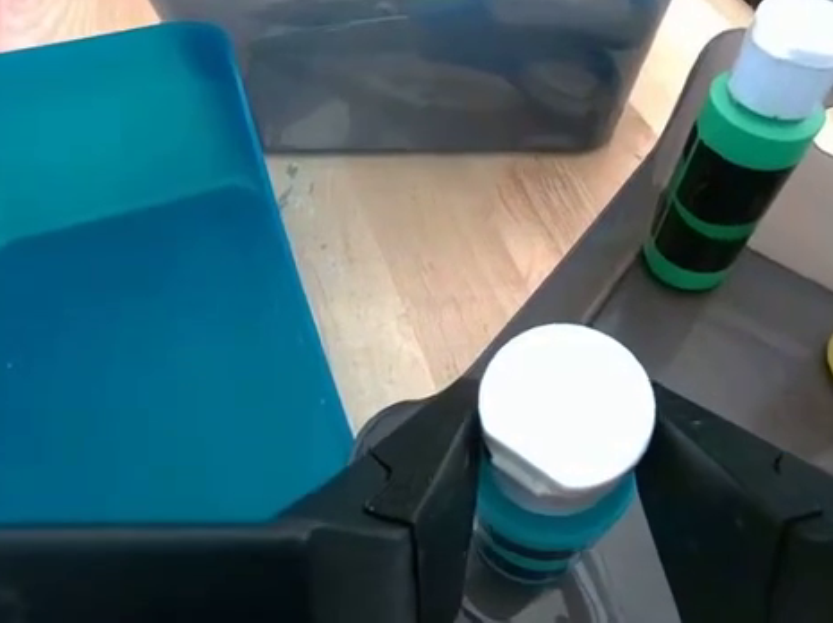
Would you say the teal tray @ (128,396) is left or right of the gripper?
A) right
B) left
B) left
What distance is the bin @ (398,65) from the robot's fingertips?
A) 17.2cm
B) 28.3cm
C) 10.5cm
A) 17.2cm
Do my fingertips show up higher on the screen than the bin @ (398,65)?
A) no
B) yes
A) no
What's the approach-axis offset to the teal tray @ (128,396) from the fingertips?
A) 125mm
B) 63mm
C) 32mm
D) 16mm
B) 63mm
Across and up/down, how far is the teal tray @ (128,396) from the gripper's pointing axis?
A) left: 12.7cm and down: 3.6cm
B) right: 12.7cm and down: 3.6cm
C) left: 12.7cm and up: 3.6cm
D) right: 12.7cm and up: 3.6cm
A) left: 12.7cm and down: 3.6cm
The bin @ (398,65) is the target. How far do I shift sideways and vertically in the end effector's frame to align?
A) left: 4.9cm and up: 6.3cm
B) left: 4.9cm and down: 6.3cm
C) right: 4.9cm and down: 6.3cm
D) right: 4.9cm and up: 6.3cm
A) left: 4.9cm and up: 6.3cm
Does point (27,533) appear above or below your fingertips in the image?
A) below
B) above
A) below
